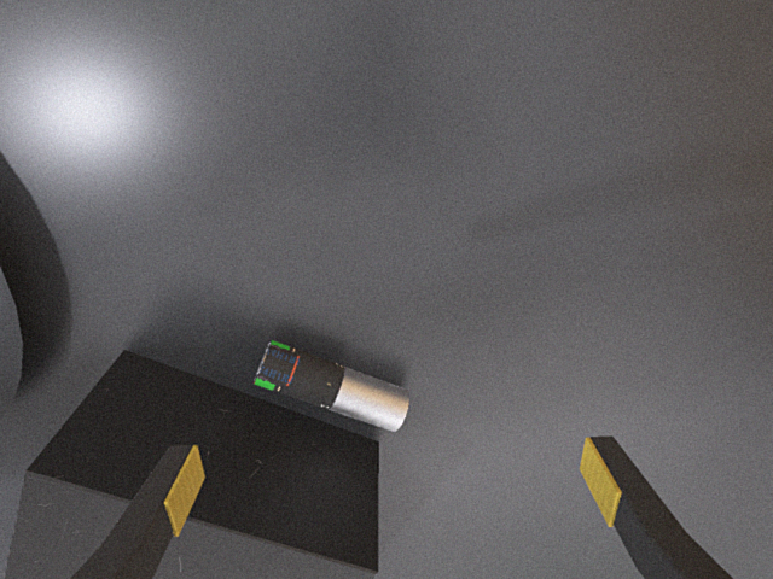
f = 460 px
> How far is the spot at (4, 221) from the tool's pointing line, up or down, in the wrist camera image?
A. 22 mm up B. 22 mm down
A
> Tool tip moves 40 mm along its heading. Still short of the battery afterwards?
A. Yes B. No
A
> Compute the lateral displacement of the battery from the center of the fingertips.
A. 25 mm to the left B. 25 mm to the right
A
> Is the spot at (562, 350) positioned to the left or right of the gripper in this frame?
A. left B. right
B
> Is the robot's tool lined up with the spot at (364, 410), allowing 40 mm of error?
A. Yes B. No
B
